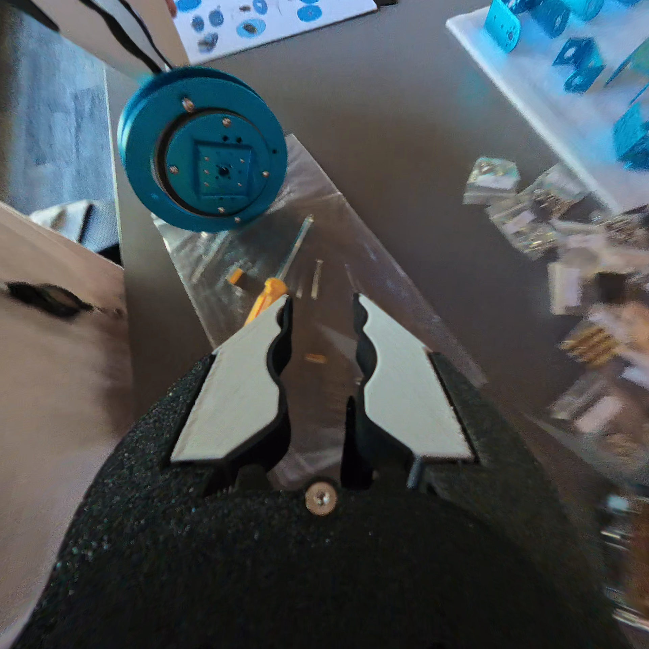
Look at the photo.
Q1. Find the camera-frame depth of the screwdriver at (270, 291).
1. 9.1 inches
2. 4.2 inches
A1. 1.

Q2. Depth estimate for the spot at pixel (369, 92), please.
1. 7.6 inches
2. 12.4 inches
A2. 2.

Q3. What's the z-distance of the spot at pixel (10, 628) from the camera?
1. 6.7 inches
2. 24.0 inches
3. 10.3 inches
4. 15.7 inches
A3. 1.

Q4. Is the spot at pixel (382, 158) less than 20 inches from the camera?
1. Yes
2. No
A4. 1.

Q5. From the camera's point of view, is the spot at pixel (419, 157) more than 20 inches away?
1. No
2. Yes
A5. 1.

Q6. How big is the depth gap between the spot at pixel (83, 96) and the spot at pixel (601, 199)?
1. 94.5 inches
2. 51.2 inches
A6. 2.

